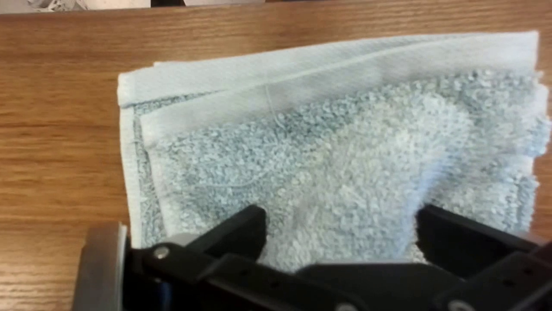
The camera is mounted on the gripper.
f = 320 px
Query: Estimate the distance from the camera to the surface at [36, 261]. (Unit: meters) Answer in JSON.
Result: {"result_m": 0.144}
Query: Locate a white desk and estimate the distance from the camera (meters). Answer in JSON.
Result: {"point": null, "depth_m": null}
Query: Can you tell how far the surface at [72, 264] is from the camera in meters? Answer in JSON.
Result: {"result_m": 0.143}
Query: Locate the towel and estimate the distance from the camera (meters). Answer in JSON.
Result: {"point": [345, 172], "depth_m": 0.140}
